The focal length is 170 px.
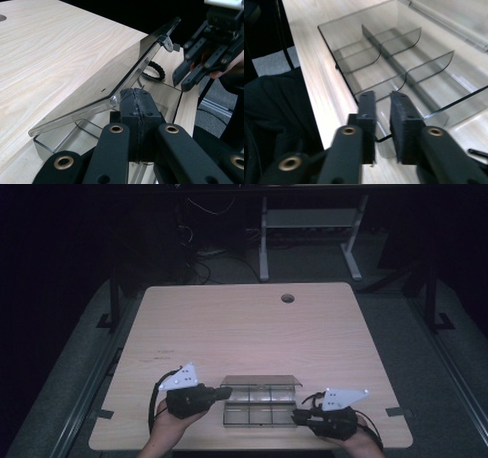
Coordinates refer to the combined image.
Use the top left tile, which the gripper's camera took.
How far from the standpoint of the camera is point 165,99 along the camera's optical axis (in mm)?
312

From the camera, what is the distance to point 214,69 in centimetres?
25.3

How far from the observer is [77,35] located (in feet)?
1.391

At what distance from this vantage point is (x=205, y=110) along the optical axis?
50.48 inches

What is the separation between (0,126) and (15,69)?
12.1 cm

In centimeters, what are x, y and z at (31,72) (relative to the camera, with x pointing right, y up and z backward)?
(-16.2, 3.5, -29.2)

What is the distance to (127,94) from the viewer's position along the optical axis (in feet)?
0.344

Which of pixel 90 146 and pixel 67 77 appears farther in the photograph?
pixel 67 77

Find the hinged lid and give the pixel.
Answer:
(110,82)

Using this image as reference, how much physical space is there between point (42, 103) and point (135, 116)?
210mm

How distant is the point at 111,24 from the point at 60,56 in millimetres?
242

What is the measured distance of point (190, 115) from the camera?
297 millimetres

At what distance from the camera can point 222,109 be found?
135.1cm

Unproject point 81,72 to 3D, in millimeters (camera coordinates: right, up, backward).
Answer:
(-78, 38, -320)

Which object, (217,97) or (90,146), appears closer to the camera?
(90,146)

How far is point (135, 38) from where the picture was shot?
1.575 feet

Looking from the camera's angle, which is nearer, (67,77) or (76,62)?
(67,77)
